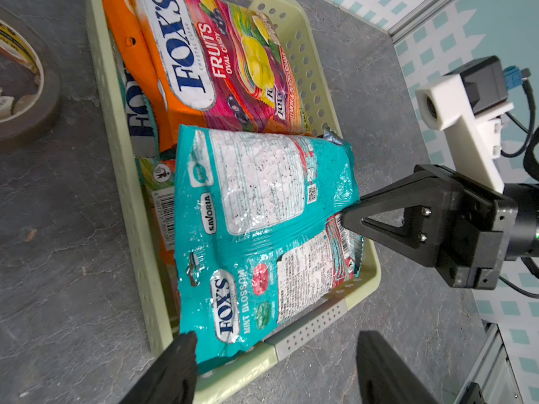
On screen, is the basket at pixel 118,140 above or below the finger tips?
above
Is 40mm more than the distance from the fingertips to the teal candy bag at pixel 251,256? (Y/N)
N
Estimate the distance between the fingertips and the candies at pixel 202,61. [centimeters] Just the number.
18.6
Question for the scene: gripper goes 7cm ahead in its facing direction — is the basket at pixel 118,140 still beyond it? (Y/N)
Y
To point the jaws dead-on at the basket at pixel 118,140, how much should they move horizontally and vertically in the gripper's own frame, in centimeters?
9.0 left, 4.5 up
